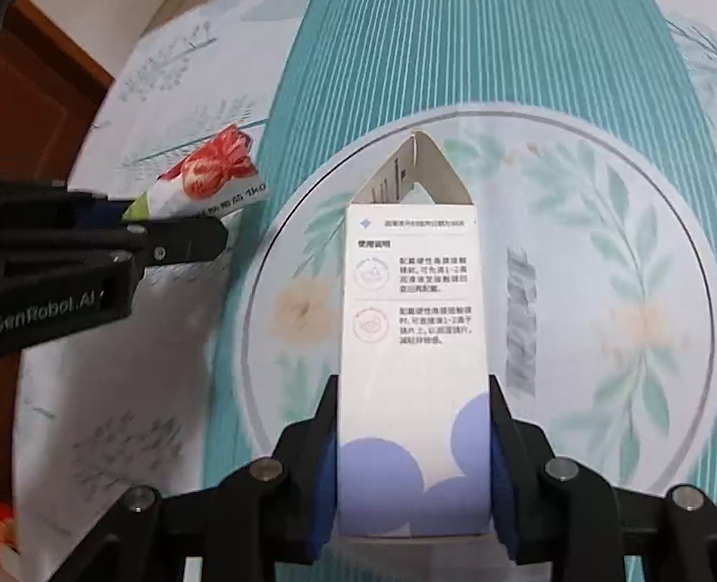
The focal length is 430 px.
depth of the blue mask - Not found
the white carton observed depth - 3.8 in
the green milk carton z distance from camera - Not in the image
